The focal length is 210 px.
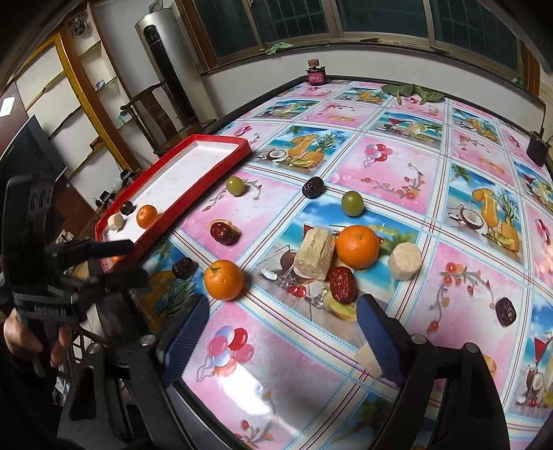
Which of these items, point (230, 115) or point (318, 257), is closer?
point (318, 257)

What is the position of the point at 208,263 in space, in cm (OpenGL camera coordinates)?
(-8.0, -2.8, -22.1)

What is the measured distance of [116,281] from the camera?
0.12 meters

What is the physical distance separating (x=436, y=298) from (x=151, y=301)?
29.1cm

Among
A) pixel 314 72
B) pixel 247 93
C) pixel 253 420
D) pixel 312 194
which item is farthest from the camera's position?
pixel 247 93

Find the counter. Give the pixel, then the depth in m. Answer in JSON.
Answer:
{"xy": [277, 374], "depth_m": 0.139}

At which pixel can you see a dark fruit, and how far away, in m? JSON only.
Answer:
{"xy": [313, 187], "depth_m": 0.232}

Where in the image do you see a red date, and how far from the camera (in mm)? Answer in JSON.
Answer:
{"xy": [342, 284], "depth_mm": 157}

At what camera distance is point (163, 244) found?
0.26m

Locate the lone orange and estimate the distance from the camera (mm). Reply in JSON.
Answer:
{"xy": [223, 279], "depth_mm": 171}

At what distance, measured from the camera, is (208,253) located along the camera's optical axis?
0.753 ft

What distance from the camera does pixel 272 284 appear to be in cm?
18.9

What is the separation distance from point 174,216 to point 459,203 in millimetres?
368

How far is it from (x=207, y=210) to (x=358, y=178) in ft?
0.66

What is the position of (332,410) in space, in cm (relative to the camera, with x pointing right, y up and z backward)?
(3.6, -12.3, -11.2)

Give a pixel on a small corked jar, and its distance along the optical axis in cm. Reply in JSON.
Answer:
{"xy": [316, 73], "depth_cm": 50.6}

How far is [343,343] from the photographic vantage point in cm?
14.3

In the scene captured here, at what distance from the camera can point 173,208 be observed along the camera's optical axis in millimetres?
258

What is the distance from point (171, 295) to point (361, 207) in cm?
22.1

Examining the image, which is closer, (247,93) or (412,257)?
(412,257)

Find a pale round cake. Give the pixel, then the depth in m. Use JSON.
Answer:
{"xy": [404, 261], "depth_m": 0.143}

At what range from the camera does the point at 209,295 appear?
0.645ft

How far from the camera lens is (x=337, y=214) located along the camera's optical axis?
0.715 feet
